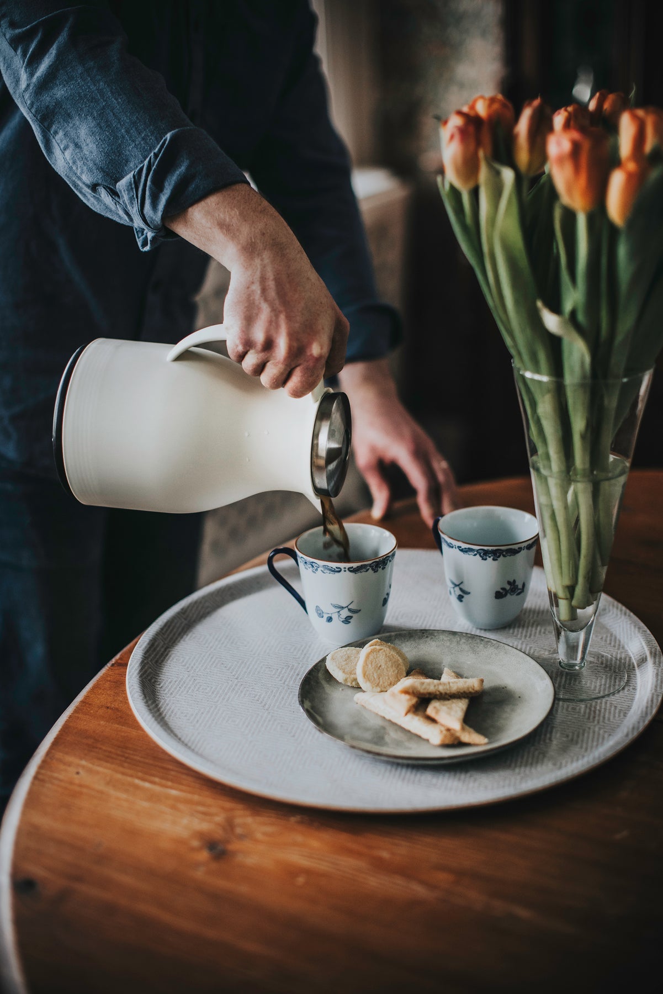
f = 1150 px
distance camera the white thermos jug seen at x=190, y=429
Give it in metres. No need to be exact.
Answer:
Roughly 0.90 metres from the viewpoint.
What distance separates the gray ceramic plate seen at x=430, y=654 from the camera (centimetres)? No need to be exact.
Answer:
90 centimetres from the camera.
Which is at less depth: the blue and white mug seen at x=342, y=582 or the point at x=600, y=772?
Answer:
The point at x=600, y=772 is nearer.
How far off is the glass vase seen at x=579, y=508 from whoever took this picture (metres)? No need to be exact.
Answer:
Depth: 0.81 metres.
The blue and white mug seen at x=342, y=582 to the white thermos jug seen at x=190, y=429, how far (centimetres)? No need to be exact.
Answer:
They're about 17 centimetres apart.
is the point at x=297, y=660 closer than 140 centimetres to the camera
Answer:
yes
